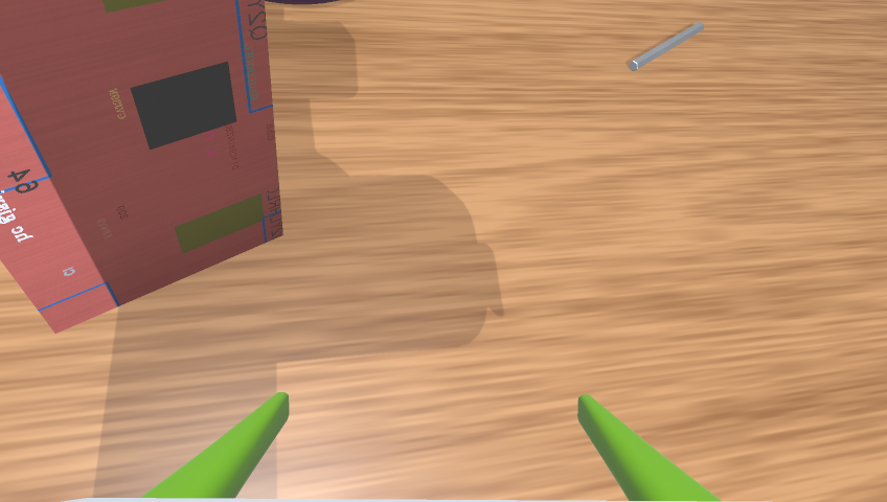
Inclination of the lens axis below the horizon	53°
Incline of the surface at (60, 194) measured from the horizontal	90°
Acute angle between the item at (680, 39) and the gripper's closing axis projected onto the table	44°
